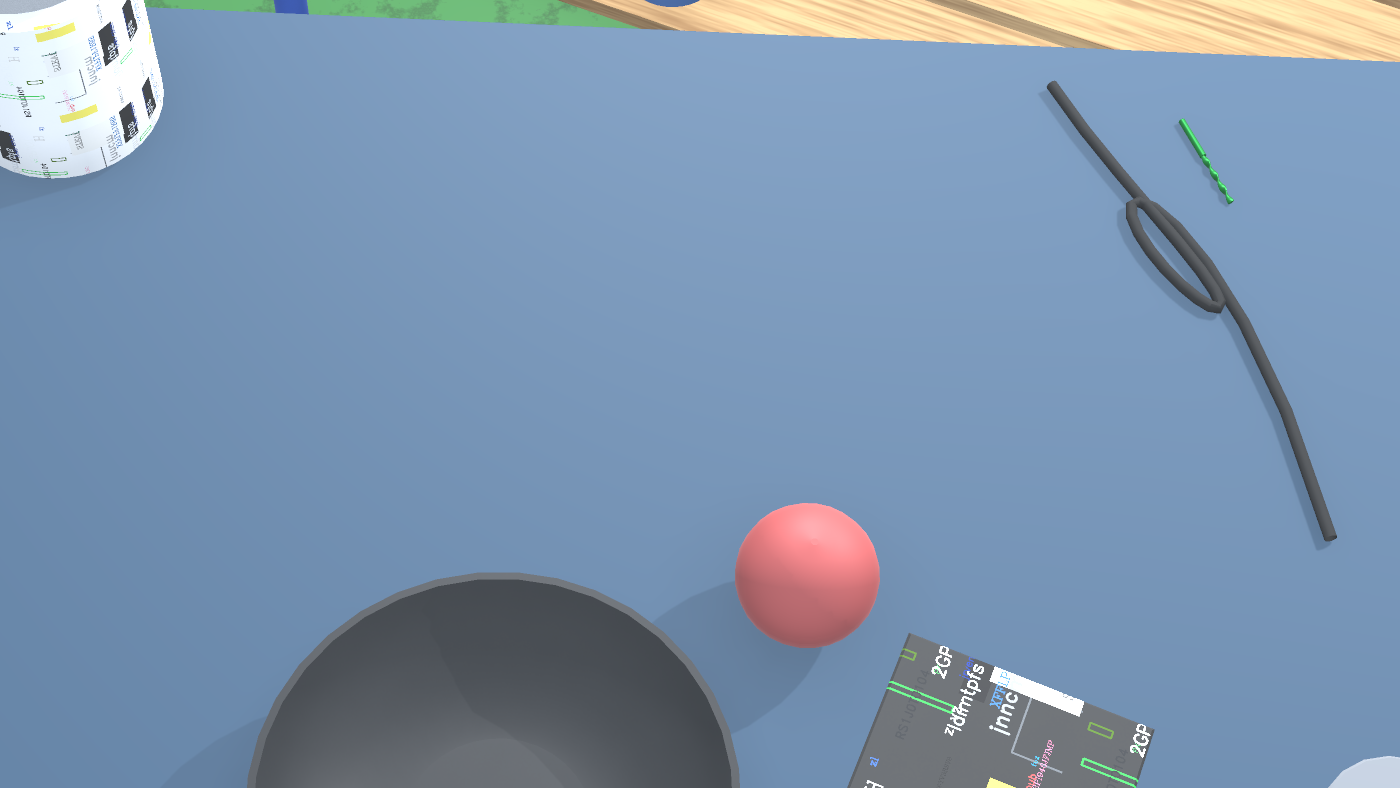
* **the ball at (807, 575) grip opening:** 55 mm
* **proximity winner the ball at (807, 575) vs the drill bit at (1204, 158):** The ball
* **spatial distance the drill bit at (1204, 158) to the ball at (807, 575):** 320 mm
